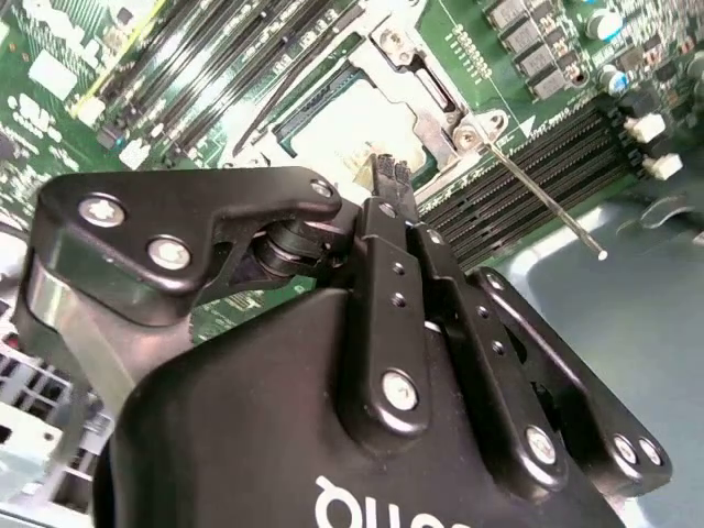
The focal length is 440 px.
Prompt: Which is closest to the camera between point column 317, row 417 and the thin metal locking lever at column 545, row 198? Tell me briefly.
Response: point column 317, row 417

Prompt: Estimate how far from the lens the cpu at column 352, row 132 is. Answer in metres. Tell me briefly.
Response: Somewhere near 0.165 meters.

Prompt: Tell me the distance between the camera and point column 517, row 117. Answer in metres. Tell me briefly.
Response: Close to 0.169 meters.

